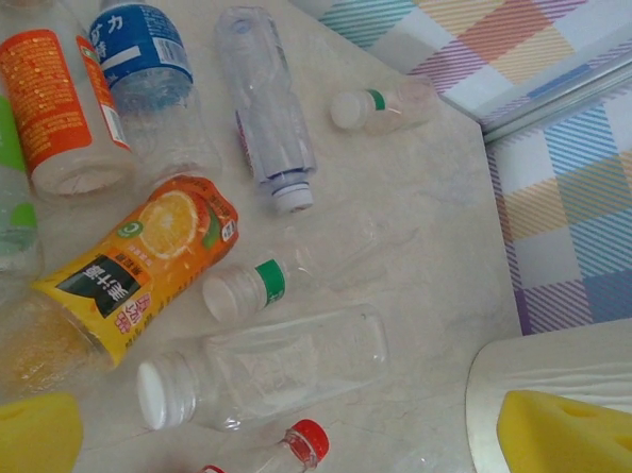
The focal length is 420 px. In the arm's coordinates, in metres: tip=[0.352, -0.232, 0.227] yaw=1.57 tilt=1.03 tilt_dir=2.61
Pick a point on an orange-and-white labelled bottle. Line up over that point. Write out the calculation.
Orange-and-white labelled bottle: at (57, 101)
Going straight down, the gripper lands at: (62, 420)
Error right in the picture ≈ -0.045 m
Error up in the picture ≈ 0.162 m
Picture right, in the arm's axes = (cos(yaw), sin(yaw)) = (cos(1.57), sin(1.57)) = (0.001, 1.000)
Picture up, in the arm's axes = (-sin(yaw), cos(yaw)) = (-1.000, 0.001)
Move = error right × picture right + error up × picture up = -0.045 × (0.001, 1.000) + 0.162 × (-1.000, 0.001) = (-0.162, -0.045) m
Target = tip + move = (0.352, -0.232) + (-0.162, -0.045) = (0.190, -0.277) m
Length of the move = √((-0.162)² + (-0.045)²) = 0.168 m
Lined up already (within 0.02 m)? 0.168 ≥ 0.02, so no
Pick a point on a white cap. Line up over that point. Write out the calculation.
White cap: at (162, 392)
Going straight down, the gripper lands at: (62, 420)
Error right in the picture ≈ 0.032 m
Error up in the picture ≈ 0.014 m
Picture right, in the arm's axes = (cos(yaw), sin(yaw)) = (cos(1.57), sin(1.57)) = (0.001, 1.000)
Picture up, in the arm's axes = (-sin(yaw), cos(yaw)) = (-1.000, 0.001)
Move = error right × picture right + error up × picture up = 0.032 × (0.001, 1.000) + 0.014 × (-1.000, 0.001) = (-0.014, 0.032) m
Target = tip + move = (0.352, -0.232) + (-0.014, 0.032) = (0.338, -0.200) m
Length of the move = √((-0.014)² + 0.032²) = 0.035 m
Lined up already (within 0.02 m)? 0.035 ≥ 0.02, so no
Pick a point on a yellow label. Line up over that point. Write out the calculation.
Yellow label: at (111, 282)
Going straight down, the gripper lands at: (62, 420)
Error right in the picture ≈ -0.002 m
Error up in the picture ≈ 0.068 m
Picture right, in the arm's axes = (cos(yaw), sin(yaw)) = (cos(1.57), sin(1.57)) = (0.001, 1.000)
Picture up, in the arm's axes = (-sin(yaw), cos(yaw)) = (-1.000, 0.001)
Move = error right × picture right + error up × picture up = -0.002 × (0.001, 1.000) + 0.068 × (-1.000, 0.001) = (-0.068, -0.002) m
Target = tip + move = (0.352, -0.232) + (-0.068, -0.002) = (0.284, -0.234) m
Length of the move = √((-0.068)² + (-0.002)²) = 0.068 m
Lined up already (within 0.02 m)? 0.068 ≥ 0.02, so no
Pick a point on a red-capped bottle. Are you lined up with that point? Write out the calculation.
Red-capped bottle: at (270, 468)
Going straight down, the gripper lands at: (62, 420)
Error right in the picture ≈ 0.147 m
Error up in the picture ≈ -0.034 m
Picture right, in the arm's axes = (cos(yaw), sin(yaw)) = (cos(1.57), sin(1.57)) = (0.001, 1.000)
Picture up, in the arm's axes = (-sin(yaw), cos(yaw)) = (-1.000, 0.001)
Move = error right × picture right + error up × picture up = 0.147 × (0.001, 1.000) + (-0.034) × (-1.000, 0.001) = (0.034, 0.147) m
Target = tip + move = (0.352, -0.232) + (0.034, 0.147) = (0.386, -0.085) m
Length of the move = √(0.034² + 0.147²) = 0.151 m
Lined up (within 0.02 m)? 0.151 ≥ 0.02, so no
